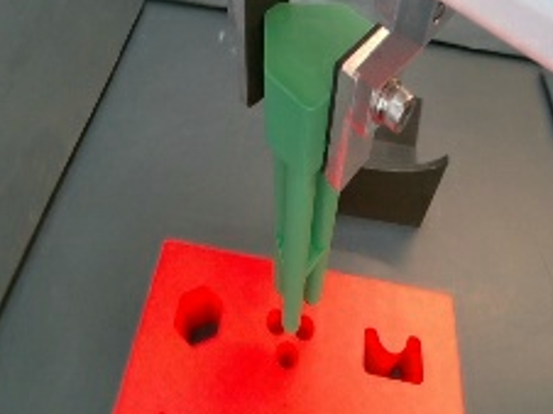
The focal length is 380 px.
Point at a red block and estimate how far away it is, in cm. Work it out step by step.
Pixel: (365, 395)
Opposite edges: (126, 376), (458, 376)
Size in pixels = 458 - 126 = 332 px
True size ≈ 22.8 cm
Distance from the camera = focal length · true size / size in pixels = 380 · 22.8 / 332 = 26.1 cm
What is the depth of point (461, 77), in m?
0.484
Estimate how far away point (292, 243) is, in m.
0.163
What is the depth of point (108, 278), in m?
0.344
